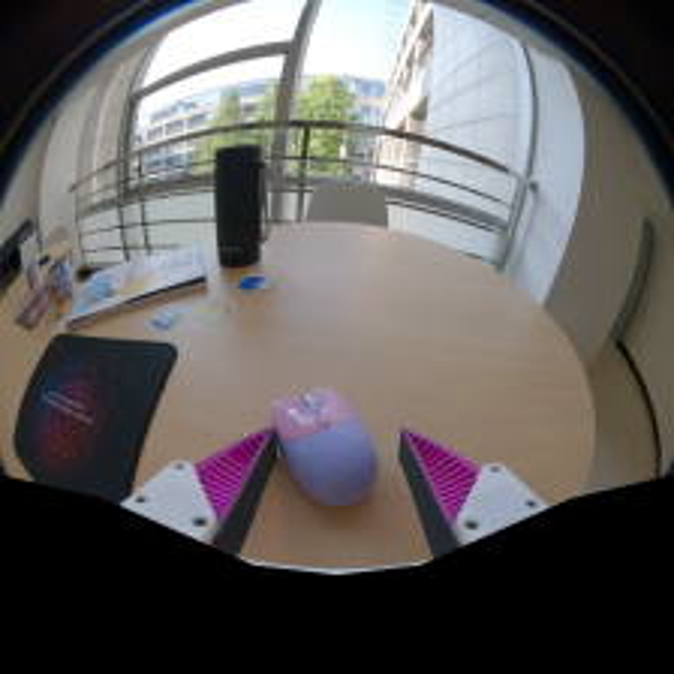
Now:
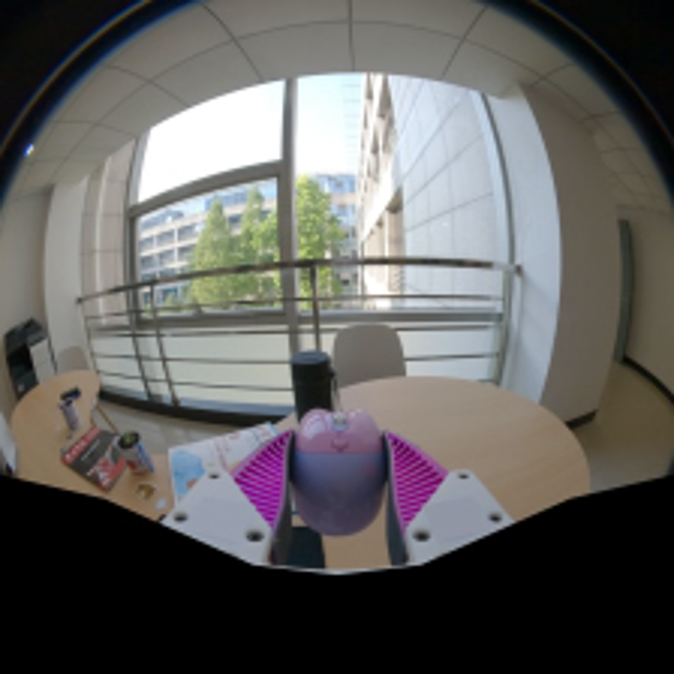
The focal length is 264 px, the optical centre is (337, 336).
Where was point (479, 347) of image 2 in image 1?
[478, 248]
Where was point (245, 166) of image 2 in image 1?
[255, 46]
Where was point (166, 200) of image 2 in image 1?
[169, 80]
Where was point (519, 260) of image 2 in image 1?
[535, 177]
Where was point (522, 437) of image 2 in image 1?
[510, 321]
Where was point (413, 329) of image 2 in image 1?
[408, 207]
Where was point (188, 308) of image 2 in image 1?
[174, 169]
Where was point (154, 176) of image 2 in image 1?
[162, 64]
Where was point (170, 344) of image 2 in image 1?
[152, 207]
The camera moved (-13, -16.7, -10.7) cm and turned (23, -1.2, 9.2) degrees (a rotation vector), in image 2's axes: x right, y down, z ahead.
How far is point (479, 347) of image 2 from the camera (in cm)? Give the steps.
Same point in image 1: (478, 248)
Lens distortion: too large to triangulate
Depth ≈ 170.1 cm
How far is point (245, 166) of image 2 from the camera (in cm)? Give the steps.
Same point in image 1: (255, 46)
Lens distortion: too large to triangulate
Depth ≈ 147.7 cm
